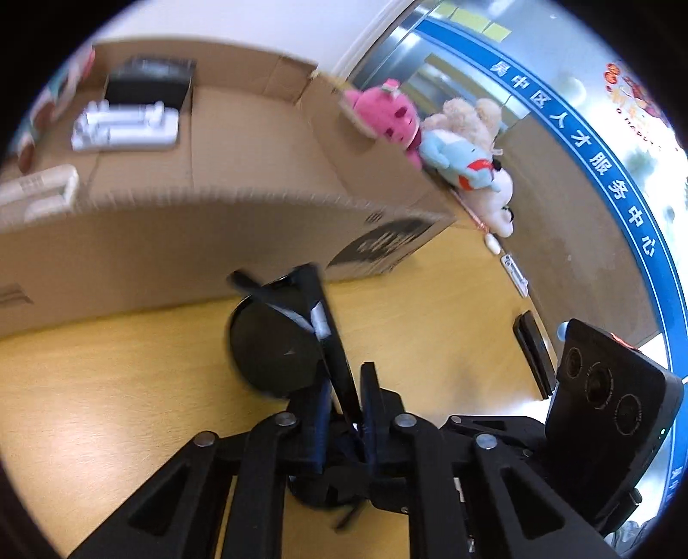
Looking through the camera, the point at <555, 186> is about 45.6 cm away.
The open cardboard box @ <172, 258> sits 8.8 cm from the camera.
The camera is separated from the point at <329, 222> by 11.7 cm.
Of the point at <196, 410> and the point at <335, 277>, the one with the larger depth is the point at <335, 277>.
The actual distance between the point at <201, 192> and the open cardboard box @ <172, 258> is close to 3.5 cm.
